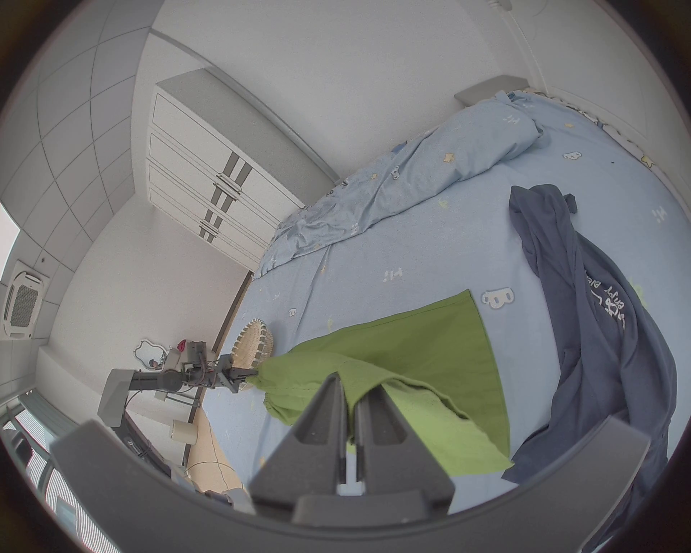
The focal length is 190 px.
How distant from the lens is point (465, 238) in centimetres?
33.6

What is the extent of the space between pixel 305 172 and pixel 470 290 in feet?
4.97

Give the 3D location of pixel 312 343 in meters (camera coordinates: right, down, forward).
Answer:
(-0.081, 0.169, 0.460)

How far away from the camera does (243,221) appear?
160.6 centimetres

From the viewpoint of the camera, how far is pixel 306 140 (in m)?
1.34

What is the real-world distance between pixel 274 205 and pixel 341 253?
1.03 metres

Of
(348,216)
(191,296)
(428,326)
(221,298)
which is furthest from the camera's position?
(221,298)

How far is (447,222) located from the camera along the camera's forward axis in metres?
0.39

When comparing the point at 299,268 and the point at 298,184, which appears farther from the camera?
the point at 298,184

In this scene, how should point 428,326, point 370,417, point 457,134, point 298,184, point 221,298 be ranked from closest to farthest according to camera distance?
1. point 370,417
2. point 428,326
3. point 457,134
4. point 298,184
5. point 221,298

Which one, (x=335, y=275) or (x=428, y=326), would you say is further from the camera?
(x=335, y=275)

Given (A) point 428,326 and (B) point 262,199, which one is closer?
(A) point 428,326

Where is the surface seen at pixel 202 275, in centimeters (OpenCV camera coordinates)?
(-253.5, -2.8, 282.9)

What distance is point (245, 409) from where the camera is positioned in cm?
52.6

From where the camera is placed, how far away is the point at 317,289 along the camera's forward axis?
2.028 ft

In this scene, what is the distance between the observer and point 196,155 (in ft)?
3.37

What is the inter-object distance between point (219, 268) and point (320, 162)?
2768 mm

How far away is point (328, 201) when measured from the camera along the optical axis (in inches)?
38.57

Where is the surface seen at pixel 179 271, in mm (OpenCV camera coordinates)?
(-2833, -108, 2553)

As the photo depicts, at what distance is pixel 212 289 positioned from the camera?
2.92 metres

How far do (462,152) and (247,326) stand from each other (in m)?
0.95

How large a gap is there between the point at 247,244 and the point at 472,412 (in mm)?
2231

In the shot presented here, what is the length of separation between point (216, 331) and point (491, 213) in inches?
150.43
